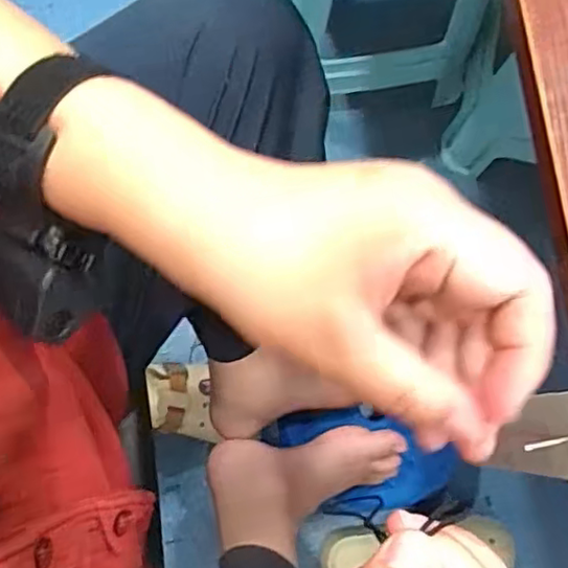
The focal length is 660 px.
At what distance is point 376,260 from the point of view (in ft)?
0.610

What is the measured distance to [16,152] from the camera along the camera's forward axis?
227 mm

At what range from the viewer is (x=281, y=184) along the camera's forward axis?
0.208 meters

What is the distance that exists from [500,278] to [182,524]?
852mm

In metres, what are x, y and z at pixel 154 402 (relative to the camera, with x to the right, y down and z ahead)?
(-0.186, 0.164, 0.933)

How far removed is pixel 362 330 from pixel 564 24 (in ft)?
0.620

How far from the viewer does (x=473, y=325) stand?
0.204 meters

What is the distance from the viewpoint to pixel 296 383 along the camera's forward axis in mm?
646

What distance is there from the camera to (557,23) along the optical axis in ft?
0.944

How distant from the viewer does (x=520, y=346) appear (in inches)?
7.39

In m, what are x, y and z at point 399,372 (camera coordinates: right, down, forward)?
(0.033, 0.025, 0.194)

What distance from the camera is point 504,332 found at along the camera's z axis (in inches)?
7.43

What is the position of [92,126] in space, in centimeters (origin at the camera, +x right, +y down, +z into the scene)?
(-6.8, -5.6, 22.5)

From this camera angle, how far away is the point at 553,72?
0.281 meters
